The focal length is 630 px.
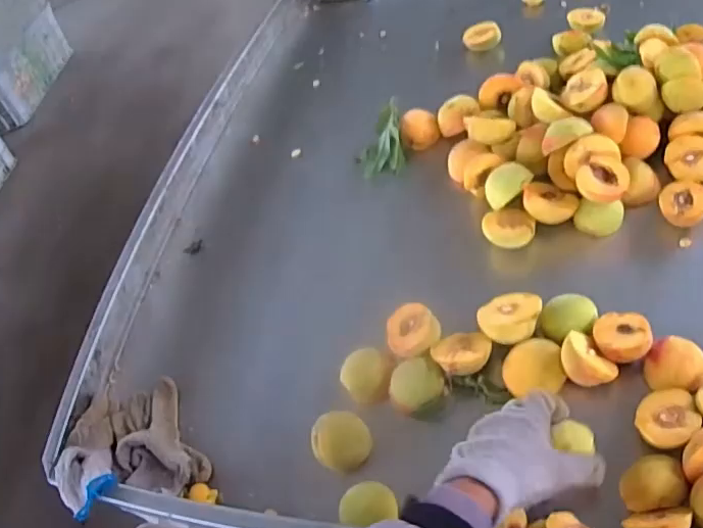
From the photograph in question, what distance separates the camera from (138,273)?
33.53 inches

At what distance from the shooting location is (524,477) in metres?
0.421

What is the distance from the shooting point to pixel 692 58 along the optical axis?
641 mm

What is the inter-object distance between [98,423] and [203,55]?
171.7 cm

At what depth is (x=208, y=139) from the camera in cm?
101.1

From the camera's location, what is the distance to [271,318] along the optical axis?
2.547ft

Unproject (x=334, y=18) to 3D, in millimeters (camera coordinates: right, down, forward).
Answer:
(-52, -477, 1181)

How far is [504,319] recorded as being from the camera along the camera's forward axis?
60.3 cm

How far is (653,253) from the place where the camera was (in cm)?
64.4

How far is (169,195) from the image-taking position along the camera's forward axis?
3.039 ft

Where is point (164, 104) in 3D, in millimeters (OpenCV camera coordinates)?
(-656, -511, 2007)

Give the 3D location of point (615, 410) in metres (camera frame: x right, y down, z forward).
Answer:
(0.258, 0.151, 0.577)

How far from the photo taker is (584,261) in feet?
2.213
